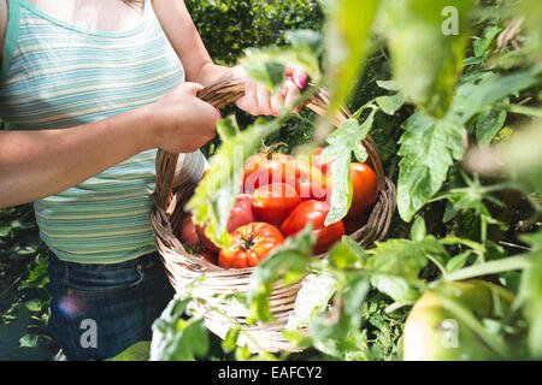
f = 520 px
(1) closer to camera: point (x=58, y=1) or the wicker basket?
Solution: the wicker basket
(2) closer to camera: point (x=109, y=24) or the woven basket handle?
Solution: the woven basket handle
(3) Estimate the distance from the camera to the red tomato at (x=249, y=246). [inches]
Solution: about 32.1 inches
